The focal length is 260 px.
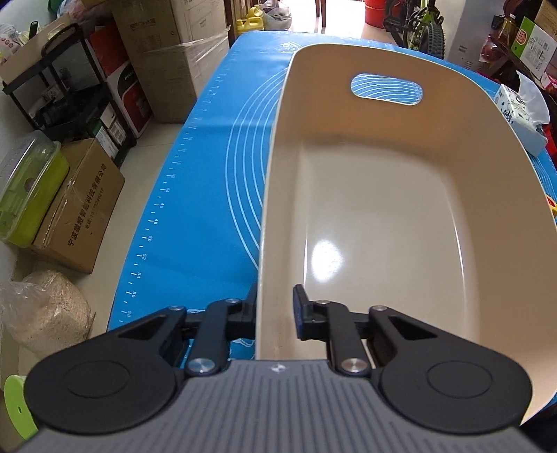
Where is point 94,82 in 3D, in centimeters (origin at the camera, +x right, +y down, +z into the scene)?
(-66.0, -52.0, 63.2)

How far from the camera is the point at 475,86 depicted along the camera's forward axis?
0.18 metres

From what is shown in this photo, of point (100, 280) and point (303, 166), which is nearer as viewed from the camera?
point (303, 166)

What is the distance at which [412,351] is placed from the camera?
0.198ft

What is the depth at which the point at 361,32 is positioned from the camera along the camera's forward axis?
1431 millimetres

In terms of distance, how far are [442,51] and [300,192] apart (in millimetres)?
603

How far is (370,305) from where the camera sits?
20.1cm

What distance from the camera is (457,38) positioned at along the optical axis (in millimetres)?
856

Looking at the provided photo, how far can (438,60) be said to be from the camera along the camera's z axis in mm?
410

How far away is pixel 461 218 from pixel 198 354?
27.5 centimetres

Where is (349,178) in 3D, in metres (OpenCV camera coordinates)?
(0.072, -0.053, 0.261)

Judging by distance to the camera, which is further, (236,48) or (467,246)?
(236,48)

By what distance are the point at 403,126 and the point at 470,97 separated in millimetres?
89

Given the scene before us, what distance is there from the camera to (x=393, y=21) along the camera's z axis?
2.301ft

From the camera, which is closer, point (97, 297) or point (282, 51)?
point (282, 51)

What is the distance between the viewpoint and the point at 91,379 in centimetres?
4.3

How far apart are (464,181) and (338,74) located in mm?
175

